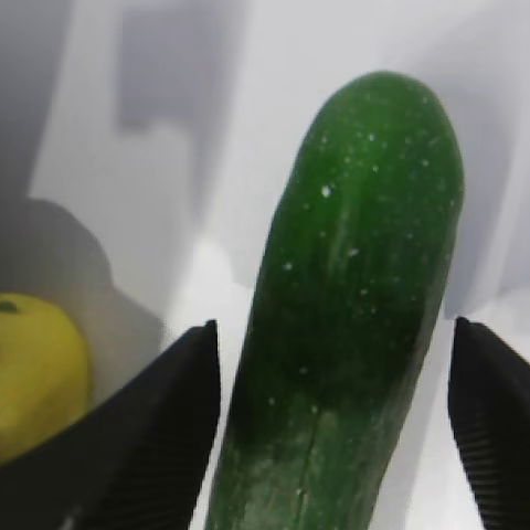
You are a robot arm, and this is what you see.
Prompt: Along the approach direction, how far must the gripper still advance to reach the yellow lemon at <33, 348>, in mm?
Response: Close to 14mm.

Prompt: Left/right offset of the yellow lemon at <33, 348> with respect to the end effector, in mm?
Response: About 73mm left.

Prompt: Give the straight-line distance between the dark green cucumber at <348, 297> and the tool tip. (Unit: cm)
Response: Something like 2.3cm.

